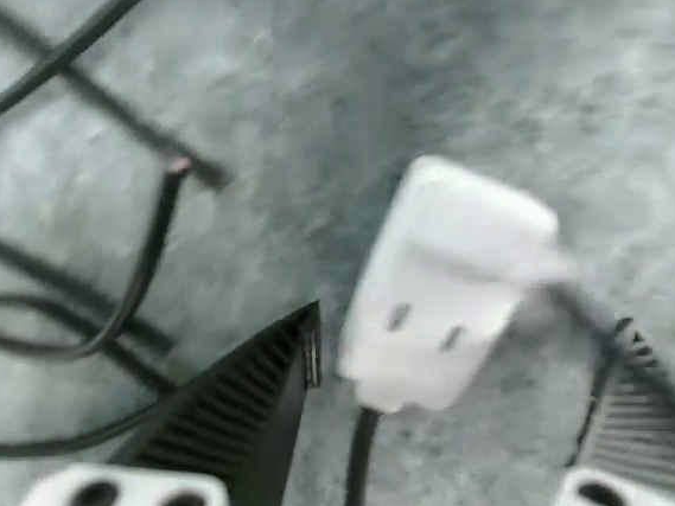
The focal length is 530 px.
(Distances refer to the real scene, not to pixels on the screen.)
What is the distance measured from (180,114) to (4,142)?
0.153 feet

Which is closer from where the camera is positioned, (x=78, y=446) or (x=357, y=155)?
(x=357, y=155)

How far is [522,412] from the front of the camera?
13.2 cm

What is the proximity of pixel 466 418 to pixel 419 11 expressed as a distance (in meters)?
0.096

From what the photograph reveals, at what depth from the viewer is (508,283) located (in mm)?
110

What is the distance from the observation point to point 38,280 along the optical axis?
14.0 cm

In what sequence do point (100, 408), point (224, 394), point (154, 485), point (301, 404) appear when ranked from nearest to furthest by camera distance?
1. point (154, 485)
2. point (224, 394)
3. point (301, 404)
4. point (100, 408)

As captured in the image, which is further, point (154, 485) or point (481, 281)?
point (481, 281)

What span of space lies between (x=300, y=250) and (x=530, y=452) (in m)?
0.077

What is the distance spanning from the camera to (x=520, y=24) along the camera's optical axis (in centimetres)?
10.5

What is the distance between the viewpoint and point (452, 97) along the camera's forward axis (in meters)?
0.111

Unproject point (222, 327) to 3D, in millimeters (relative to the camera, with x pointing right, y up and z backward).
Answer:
(-29, -19, -137)

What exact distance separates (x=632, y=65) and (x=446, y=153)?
40 mm

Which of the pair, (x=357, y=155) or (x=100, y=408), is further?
(x=100, y=408)

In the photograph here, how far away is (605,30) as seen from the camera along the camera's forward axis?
10.4 cm

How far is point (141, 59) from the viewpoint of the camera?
4.66 inches

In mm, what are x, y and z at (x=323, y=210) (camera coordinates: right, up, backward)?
(-3, 10, -123)

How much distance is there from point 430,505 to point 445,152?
9.4 cm

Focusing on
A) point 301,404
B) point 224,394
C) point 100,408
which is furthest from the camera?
point 100,408

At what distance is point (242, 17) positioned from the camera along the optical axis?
0.112 meters

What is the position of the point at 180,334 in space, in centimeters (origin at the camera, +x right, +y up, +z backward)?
(-4.0, -2.1, -14.0)

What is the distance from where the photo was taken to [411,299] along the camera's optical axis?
0.115 meters
